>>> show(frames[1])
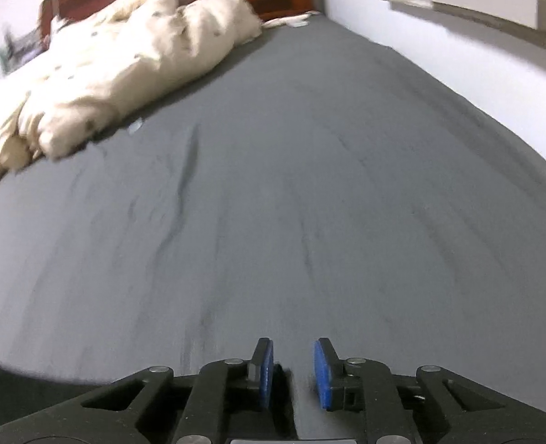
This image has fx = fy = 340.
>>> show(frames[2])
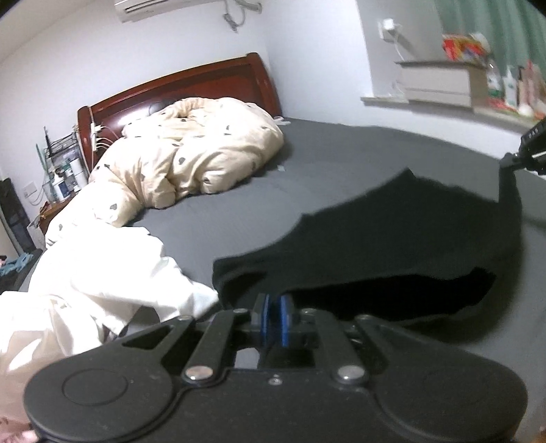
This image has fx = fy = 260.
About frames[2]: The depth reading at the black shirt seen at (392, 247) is 340mm.
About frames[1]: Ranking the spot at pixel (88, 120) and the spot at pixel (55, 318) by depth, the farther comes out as the spot at pixel (88, 120).
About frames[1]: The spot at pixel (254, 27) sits 1087mm from the camera.
